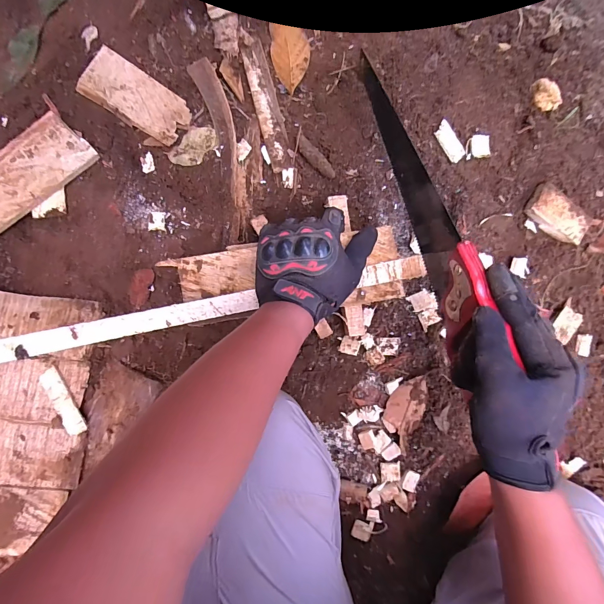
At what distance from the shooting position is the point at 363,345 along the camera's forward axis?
493mm

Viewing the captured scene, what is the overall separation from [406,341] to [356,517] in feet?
0.842

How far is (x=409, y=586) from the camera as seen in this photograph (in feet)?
1.583

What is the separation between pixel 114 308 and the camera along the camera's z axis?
50.4cm

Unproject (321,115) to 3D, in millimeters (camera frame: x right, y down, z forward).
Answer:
(28, -270, 501)

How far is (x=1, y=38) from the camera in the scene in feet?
1.686

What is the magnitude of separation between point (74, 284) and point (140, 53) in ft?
1.172

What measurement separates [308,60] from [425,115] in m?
0.187

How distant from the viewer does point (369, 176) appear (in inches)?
19.47

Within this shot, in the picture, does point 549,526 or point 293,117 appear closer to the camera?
point 549,526

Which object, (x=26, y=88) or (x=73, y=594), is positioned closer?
(x=73, y=594)

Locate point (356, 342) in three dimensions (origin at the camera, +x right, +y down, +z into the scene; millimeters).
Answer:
(76, 58, 489)

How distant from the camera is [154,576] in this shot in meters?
0.150

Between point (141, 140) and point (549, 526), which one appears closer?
point (549, 526)

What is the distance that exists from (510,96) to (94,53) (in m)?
0.631

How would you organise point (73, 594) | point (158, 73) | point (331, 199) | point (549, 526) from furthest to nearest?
1. point (158, 73)
2. point (331, 199)
3. point (549, 526)
4. point (73, 594)

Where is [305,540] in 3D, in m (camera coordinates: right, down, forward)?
(0.003, 0.216, 0.314)

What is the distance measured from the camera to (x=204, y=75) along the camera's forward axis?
48.7 cm

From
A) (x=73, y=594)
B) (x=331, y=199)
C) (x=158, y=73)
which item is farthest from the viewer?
(x=158, y=73)

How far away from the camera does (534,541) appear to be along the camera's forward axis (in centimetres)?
28.1

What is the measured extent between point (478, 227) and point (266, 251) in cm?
32.0

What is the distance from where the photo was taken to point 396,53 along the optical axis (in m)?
0.498

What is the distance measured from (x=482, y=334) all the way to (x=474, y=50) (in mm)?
470
